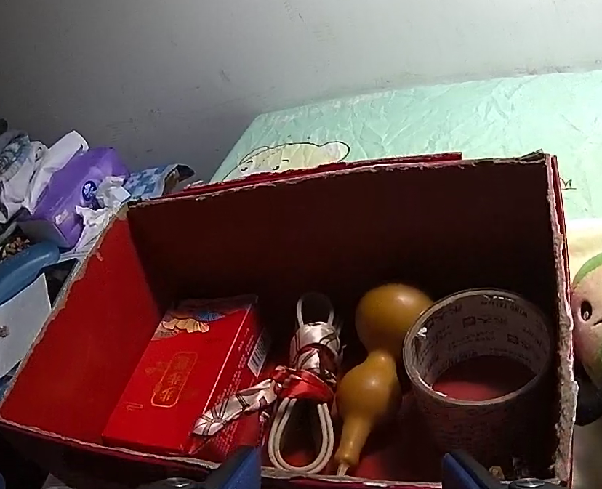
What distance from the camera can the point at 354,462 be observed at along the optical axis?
0.286 m

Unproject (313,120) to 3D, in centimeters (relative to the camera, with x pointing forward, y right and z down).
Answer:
(69.8, 1.4, -16.3)

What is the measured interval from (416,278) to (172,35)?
56.0 cm

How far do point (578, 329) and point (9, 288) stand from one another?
2.176 feet

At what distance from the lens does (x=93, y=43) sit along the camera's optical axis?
0.760 meters

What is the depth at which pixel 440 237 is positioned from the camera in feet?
1.075

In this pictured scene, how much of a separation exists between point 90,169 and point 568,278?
0.678m

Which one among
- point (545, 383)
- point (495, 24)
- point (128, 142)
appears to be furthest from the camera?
point (128, 142)

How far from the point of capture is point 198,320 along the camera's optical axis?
0.400 meters

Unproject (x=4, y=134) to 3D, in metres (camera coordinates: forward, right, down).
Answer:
(0.754, -0.468, -0.187)

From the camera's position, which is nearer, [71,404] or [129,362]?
[71,404]

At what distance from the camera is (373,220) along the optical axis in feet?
1.100

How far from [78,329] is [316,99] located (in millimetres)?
507

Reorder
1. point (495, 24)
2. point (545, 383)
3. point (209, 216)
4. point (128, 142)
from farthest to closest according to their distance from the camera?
point (128, 142) → point (495, 24) → point (209, 216) → point (545, 383)

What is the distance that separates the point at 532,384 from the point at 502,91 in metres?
0.458

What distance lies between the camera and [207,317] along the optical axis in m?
0.397

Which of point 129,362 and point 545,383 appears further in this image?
point 129,362

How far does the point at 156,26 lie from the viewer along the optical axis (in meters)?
0.721

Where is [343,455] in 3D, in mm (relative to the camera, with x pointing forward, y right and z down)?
(287, 23, 118)

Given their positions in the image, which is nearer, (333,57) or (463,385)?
(463,385)

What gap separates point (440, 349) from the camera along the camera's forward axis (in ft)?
1.071

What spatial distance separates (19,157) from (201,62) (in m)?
0.321

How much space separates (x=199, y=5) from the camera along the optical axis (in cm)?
68.5
